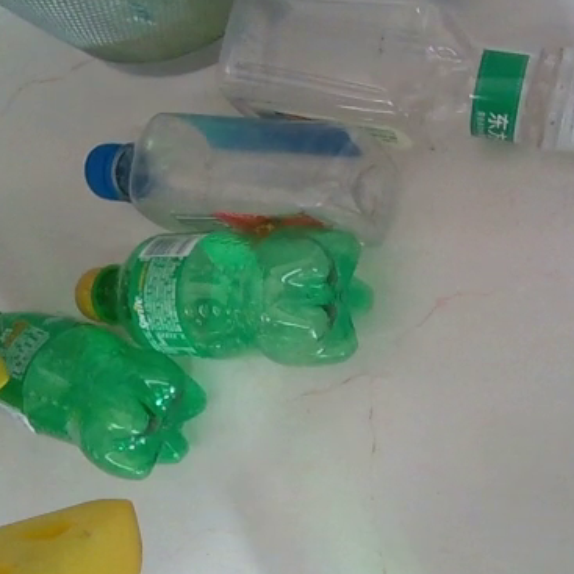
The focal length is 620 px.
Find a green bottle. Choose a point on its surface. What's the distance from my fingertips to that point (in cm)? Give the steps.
Where the fingertips would meet: pixel (362, 532), depth ≈ 9.4 cm
Green bottle: pixel (118, 399), depth ≈ 28.1 cm
Forward = object depth - fingertip depth = 28.1 - 9.4 = 18.7 cm
Right of the fingertips ≈ -10.9 cm
Down from the fingertips ≈ 0.6 cm
Distance = √(forward² + right² + down²) = √(18.7² + (-10.9)² + 0.6²) = 21.7 cm
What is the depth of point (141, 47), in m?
0.329
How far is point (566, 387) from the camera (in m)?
0.262
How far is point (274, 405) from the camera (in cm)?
31.0
